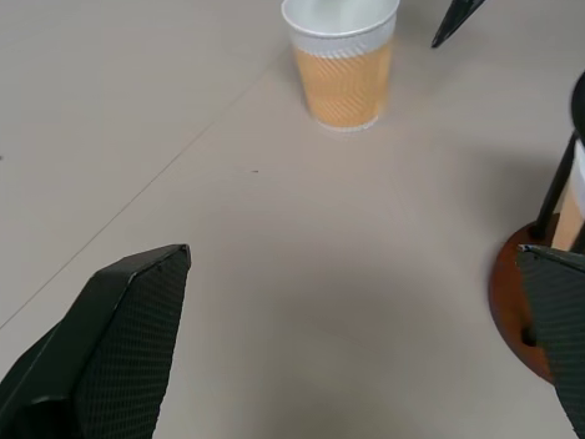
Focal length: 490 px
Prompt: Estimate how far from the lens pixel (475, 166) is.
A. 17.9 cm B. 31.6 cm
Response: B. 31.6 cm

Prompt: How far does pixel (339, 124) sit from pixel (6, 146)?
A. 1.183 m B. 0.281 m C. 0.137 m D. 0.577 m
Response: B. 0.281 m

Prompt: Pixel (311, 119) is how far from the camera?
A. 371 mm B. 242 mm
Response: A. 371 mm

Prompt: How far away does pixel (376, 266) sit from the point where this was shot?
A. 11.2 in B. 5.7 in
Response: A. 11.2 in

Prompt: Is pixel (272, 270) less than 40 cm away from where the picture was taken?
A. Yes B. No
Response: A. Yes

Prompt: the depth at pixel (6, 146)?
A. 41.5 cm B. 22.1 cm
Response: A. 41.5 cm

